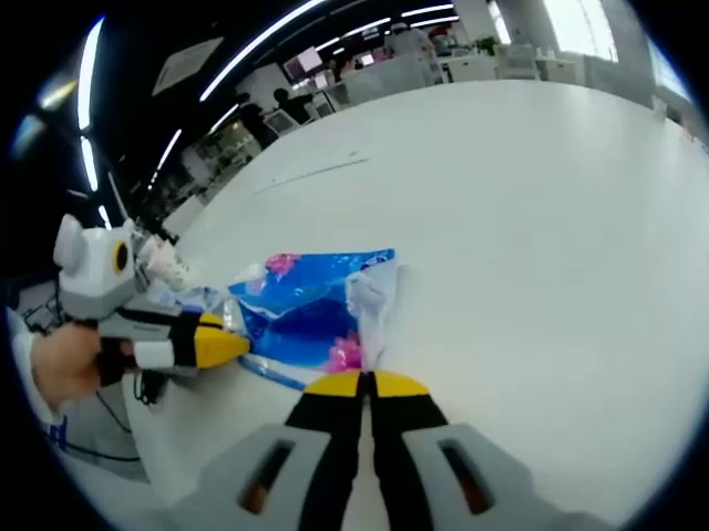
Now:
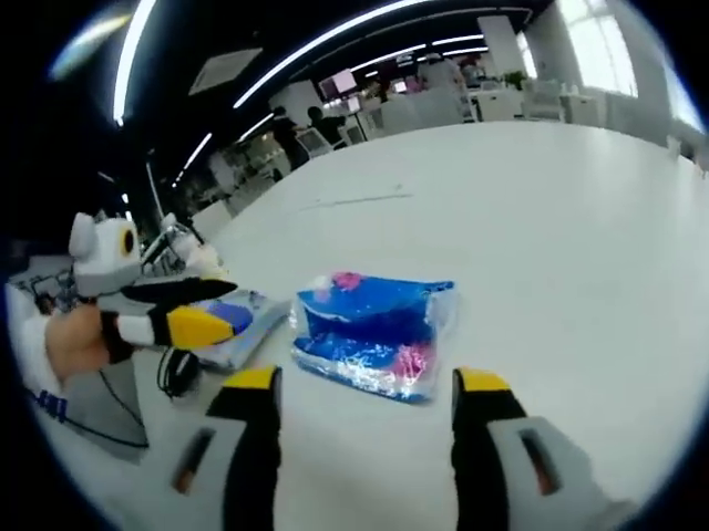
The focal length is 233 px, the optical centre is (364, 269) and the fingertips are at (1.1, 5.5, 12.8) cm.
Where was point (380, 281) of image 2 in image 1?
[317, 258]
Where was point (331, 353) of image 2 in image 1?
[269, 350]
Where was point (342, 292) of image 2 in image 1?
[278, 278]
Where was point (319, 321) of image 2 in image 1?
[253, 315]
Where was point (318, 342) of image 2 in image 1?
[257, 338]
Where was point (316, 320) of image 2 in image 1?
[250, 314]
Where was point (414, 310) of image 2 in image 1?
[333, 298]
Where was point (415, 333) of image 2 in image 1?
[349, 320]
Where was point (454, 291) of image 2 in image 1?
[394, 263]
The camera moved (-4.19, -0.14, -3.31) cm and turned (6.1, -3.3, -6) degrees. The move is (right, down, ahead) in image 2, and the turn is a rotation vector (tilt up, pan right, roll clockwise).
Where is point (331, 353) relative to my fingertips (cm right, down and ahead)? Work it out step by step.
Match in image 1: (269, 350)
Lens distortion: too large to triangulate
Depth ≈ 18.9 cm
Right of the camera ≈ -2.8 cm
Down from the camera ≈ 7.2 cm
Offset = (right, down, depth) − fingertips = (-2.8, 7.2, 18.9) − (1.1, 5.5, 12.8) = (-3.9, 1.7, 6.1) cm
Would closing now pinch that exact spot? no
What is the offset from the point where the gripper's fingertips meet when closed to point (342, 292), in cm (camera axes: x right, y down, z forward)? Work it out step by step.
Match in image 1: (278, 278)
Lens distortion: small
With the camera's turn undone = (278, 278) rotated by (-6.1, 3.3, 6) degrees = (291, 294)
Disparity in x = 291 − 342 = -51 px
Pixels from centre = 291 − 364 = -73 px
Depth = (focal length × move right − pixels from centre × move ahead) / disparity = (233 × (-4.19) − (-73) × (-3.31)) / (-51) = (-976.27 − 241.63) / (-51) = -1217.9 / (-51) = 23.9 cm
Right of the camera = (x − centre x) × depth / focal length = (342 − 364) × 23.9 / 233 = -2.3 cm
Down from the camera = (y − centre y) × depth / focal length = (292 − 269) × 23.9 / 233 = 2.4 cm
Offset = (right, down, depth) − fingertips = (-2.3, 2.4, 23.9) − (1.1, 5.5, 12.8) = (-3.4, -3.1, 11.1) cm
Would closing now pinch that exact spot? no
